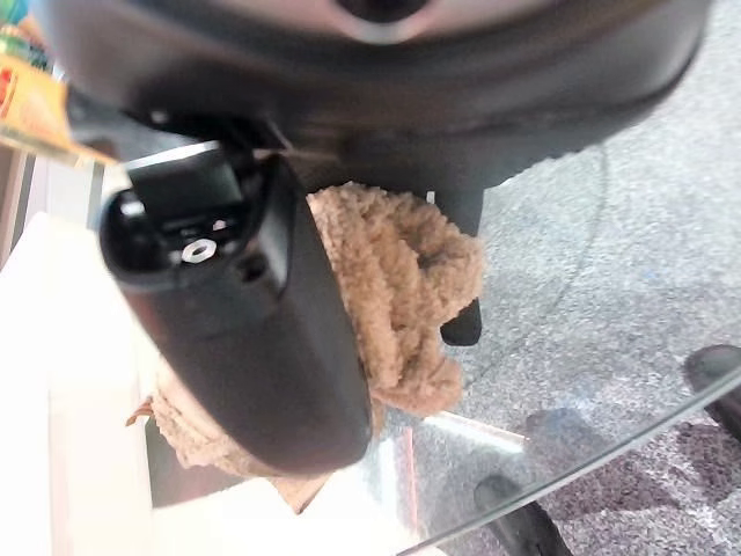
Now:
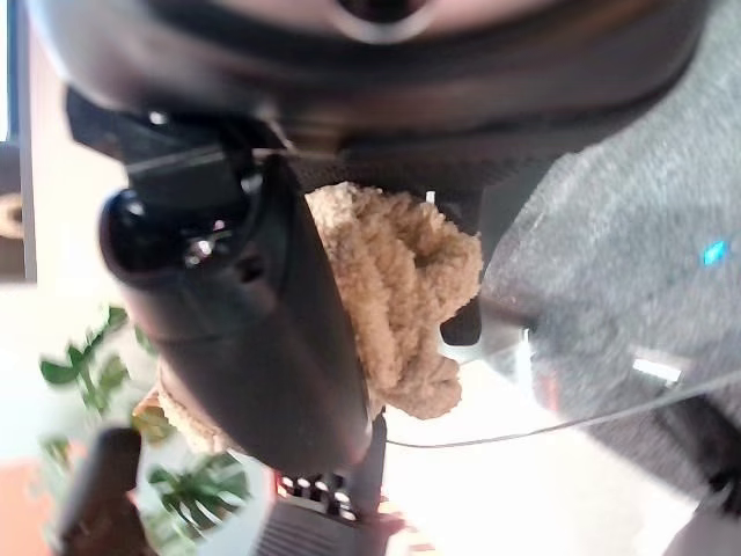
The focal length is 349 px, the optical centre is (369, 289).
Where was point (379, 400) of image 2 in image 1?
on the gripper
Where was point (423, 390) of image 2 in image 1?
moved
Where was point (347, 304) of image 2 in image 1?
moved
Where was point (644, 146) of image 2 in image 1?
hidden
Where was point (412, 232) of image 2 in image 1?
moved
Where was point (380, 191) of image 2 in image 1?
moved
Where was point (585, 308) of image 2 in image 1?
hidden
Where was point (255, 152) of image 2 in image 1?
on the gripper
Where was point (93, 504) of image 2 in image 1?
out of view
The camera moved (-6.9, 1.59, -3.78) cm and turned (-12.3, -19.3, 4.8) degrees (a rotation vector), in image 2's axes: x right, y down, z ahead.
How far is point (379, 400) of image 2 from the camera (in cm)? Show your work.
Same point in image 1: it moves with the camera, so can't triangulate
Depth by eye ≈ 10.7 cm
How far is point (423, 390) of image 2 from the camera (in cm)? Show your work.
Same point in image 1: it moved, so can't triangulate
Depth by eye ≈ 10.6 cm
